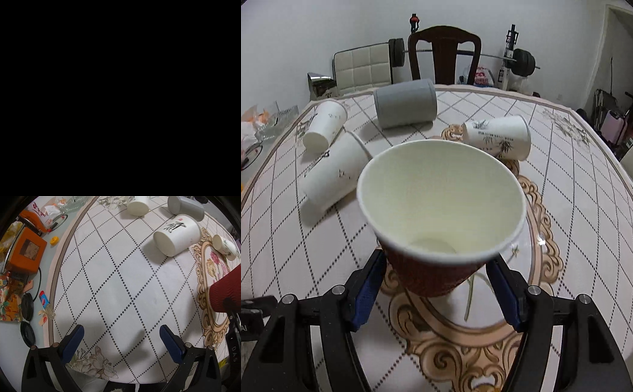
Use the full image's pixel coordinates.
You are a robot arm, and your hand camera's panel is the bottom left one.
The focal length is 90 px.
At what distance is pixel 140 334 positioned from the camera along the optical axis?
5.69 inches

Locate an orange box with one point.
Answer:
[25,251]

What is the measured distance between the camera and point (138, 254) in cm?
15.6

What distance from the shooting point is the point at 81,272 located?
16.3 centimetres

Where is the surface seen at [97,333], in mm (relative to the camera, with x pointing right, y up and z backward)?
(-42, -62, -151)

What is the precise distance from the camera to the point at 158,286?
0.486 ft

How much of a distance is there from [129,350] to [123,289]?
0.107 meters

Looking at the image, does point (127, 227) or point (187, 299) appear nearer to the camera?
point (187, 299)

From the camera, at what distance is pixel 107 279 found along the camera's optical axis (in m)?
0.157

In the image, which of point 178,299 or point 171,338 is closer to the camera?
point 171,338

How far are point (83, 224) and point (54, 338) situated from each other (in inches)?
11.85

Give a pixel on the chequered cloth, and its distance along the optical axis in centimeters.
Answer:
[113,286], 15.5 centimeters

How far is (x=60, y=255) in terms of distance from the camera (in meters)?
0.174

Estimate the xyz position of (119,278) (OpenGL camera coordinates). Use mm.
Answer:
(-3, 33, -155)

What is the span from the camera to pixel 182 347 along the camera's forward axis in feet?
0.200

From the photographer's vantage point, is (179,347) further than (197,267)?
No

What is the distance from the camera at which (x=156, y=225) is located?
158 millimetres

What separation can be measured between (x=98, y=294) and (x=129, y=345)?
103 mm

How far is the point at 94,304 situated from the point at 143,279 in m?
0.095
